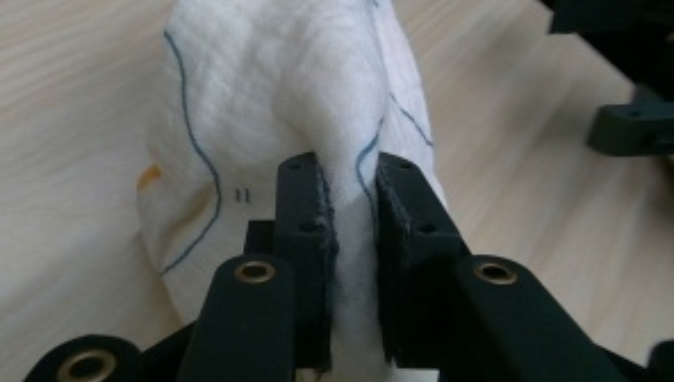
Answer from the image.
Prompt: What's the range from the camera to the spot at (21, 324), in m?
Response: 0.137 m

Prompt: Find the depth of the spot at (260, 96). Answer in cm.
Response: 10.0 cm

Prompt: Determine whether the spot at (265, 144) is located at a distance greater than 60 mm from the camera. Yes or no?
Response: Yes

